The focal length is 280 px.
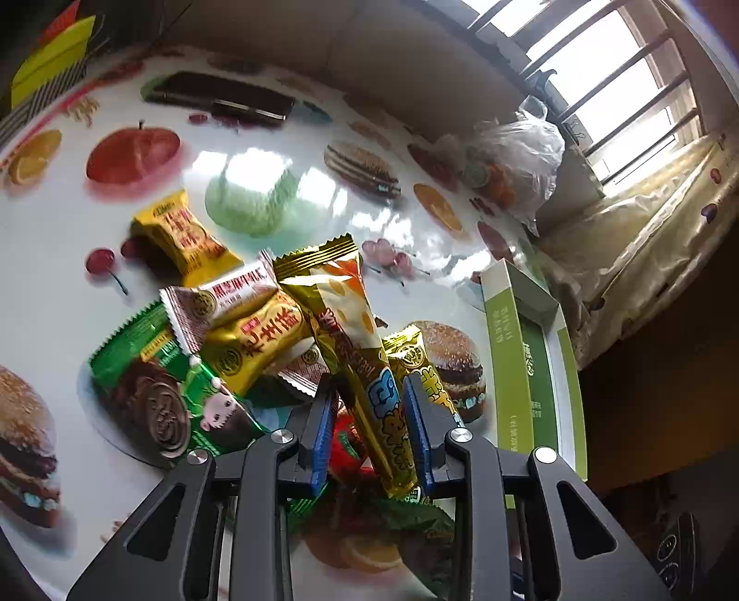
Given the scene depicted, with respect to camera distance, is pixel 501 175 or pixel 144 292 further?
pixel 501 175

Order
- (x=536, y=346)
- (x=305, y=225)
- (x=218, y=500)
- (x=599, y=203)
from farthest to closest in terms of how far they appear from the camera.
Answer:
(x=599, y=203) > (x=536, y=346) > (x=305, y=225) > (x=218, y=500)

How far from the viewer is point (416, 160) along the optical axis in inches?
14.13

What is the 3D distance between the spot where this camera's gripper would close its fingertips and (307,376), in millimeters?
36

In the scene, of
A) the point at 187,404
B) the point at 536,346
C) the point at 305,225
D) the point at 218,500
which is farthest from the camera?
the point at 536,346

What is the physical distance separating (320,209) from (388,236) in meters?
0.06

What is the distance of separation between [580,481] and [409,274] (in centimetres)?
20.1

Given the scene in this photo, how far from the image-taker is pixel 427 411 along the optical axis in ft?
0.31

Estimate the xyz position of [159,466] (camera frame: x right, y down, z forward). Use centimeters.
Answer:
(-9.6, 7.2, 9.0)

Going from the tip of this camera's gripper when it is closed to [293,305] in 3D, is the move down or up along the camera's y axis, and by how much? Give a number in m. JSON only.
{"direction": "up", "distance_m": 0.037}

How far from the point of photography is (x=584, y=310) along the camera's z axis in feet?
1.96

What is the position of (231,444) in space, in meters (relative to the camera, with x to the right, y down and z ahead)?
(-0.059, 0.058, 0.104)

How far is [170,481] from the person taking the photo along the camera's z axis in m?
0.05

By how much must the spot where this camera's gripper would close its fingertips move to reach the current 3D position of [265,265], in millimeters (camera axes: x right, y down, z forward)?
(-56, -60, 19)

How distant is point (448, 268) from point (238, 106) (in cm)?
27.2

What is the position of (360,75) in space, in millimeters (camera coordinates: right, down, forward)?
(-11, -393, 356)

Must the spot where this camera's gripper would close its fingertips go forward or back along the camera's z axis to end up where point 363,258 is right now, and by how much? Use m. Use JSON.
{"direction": "forward", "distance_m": 0.084}

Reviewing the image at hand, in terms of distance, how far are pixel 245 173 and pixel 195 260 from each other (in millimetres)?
104

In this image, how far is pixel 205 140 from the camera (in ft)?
0.59

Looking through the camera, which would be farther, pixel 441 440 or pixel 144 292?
pixel 144 292

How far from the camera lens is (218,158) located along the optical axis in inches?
7.08

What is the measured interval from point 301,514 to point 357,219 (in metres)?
0.21

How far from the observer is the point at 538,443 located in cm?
23.5

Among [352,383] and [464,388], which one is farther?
[464,388]

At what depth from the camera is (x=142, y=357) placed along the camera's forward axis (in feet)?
0.32

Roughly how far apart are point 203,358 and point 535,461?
0.14 metres

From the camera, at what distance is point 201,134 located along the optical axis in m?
0.18
